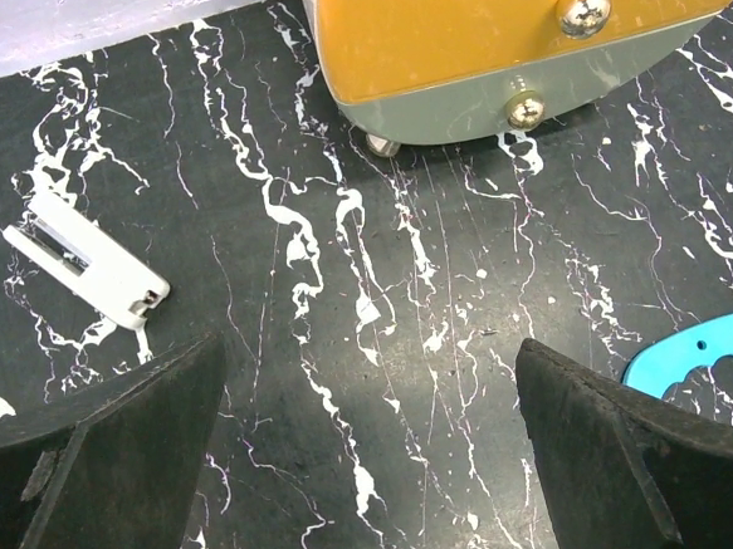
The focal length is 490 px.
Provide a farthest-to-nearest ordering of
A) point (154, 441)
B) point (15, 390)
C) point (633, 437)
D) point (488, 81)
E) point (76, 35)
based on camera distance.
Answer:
point (76, 35) > point (15, 390) > point (488, 81) > point (154, 441) > point (633, 437)

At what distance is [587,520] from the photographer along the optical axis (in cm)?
9.6

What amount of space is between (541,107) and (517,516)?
0.797 ft

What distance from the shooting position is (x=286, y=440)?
0.994 feet

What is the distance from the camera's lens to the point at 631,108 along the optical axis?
0.356 meters

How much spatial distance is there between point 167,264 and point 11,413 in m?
0.133

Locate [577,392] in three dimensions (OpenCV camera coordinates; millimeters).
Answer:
(44, 25, 102)

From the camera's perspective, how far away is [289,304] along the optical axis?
1.060ft

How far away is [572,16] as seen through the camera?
0.695ft

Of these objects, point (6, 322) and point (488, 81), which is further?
point (6, 322)

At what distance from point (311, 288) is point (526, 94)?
0.576 ft

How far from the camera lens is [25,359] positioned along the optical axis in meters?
0.315

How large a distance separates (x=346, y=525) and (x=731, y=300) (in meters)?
0.289

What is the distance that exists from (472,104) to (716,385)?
0.236 metres

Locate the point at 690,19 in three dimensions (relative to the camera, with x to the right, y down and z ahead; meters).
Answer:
(0.173, -0.136, 0.261)

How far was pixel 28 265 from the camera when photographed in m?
0.330

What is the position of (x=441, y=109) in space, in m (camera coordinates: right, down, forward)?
(0.042, -0.092, 0.277)

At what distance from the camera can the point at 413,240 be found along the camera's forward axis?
33.3cm

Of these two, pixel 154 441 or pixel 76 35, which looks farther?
pixel 76 35

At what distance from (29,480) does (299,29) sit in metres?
0.373

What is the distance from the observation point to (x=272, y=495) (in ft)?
0.969

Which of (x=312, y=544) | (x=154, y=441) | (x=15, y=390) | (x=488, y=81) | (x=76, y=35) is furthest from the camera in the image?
(x=76, y=35)

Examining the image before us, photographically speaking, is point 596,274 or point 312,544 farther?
point 596,274
